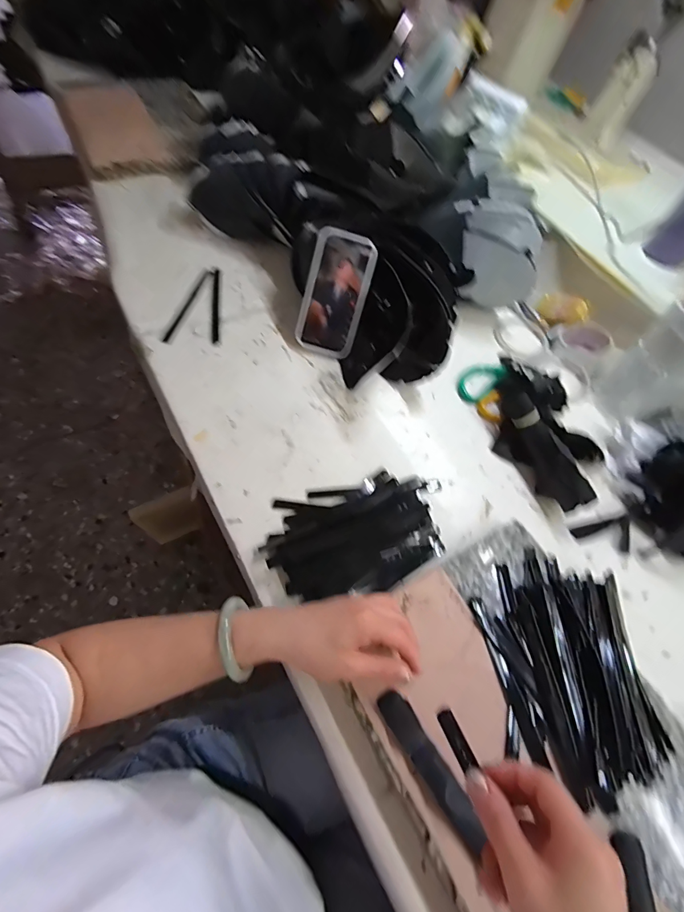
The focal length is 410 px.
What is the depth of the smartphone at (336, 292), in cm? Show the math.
Edges: (350, 232), (320, 355)
True size across the view ≈ 18.9 cm
Size in the image = √((350 − 320)² + (355 − 232)²) = 127 px
Depth = focal length × true size / size in the image = 410 × 18.9 / 127 = 61.0 cm
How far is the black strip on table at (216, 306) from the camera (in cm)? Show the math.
Edges: (216, 268), (215, 344)
True size across the view ≈ 12.2 cm
Size in the image = √((216 − 215)² + (344 − 268)²) = 76 px
Depth = focal length × true size / size in the image = 410 × 12.2 / 76 = 65.8 cm
